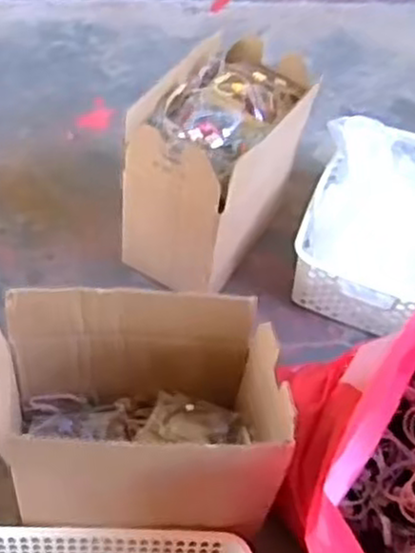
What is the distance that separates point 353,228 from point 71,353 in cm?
42.7

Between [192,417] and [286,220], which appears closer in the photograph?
[192,417]

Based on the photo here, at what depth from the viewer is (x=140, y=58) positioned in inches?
52.80

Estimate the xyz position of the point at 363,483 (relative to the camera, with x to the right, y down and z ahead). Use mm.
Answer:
(147, 198, 704)

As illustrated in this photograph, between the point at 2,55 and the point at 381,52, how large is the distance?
0.680m

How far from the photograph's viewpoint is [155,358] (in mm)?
695

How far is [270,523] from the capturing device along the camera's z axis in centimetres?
71.6

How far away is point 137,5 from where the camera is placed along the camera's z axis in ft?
4.857

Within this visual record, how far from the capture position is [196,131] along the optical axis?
2.683 feet

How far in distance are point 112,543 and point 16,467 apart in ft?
0.530

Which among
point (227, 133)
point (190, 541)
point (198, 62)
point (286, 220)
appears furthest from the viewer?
point (286, 220)

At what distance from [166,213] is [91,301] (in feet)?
0.780

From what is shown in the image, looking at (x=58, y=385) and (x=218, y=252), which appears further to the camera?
(x=218, y=252)

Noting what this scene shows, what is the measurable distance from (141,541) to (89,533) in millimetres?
50

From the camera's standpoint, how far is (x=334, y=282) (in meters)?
0.877

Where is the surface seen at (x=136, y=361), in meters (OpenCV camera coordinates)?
(-0.069, 0.082, 0.698)

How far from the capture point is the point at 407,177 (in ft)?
3.285

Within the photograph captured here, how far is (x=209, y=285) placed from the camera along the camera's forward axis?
2.856 feet

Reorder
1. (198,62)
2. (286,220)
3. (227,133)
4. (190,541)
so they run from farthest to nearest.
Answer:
(286,220) → (198,62) → (227,133) → (190,541)

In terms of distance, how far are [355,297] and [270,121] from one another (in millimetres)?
226

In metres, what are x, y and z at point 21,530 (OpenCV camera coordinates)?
(-0.177, 0.243, 0.666)

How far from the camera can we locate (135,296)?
649mm
